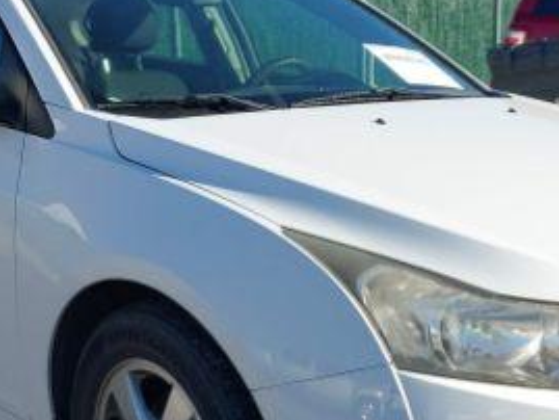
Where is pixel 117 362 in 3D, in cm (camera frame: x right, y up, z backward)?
(-39, -37, -273)

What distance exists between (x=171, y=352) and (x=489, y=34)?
14.2 meters

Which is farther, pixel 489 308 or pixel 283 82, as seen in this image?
pixel 283 82

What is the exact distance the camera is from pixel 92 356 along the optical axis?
9.15ft

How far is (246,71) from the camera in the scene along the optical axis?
11.5 ft

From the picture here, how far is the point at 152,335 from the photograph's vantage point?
2.58 metres

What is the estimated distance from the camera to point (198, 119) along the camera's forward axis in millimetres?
2944

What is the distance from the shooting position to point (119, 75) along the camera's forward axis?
3.15 metres

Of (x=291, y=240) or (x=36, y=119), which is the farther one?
(x=36, y=119)

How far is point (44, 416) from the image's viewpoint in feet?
9.87

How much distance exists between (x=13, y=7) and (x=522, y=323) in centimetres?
175

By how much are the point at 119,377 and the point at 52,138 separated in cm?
64

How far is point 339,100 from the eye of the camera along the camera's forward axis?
3.38m

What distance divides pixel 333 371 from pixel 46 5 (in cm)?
157

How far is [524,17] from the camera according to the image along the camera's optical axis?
878 cm

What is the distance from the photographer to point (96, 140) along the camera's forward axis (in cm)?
283

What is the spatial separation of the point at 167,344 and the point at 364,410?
1.77 ft

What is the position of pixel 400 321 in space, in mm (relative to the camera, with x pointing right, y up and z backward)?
(241, -222, -2245)

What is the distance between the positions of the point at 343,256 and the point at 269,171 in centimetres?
33

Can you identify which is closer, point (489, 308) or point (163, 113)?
point (489, 308)

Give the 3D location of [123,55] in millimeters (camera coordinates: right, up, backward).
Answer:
(-441, 437, -3278)
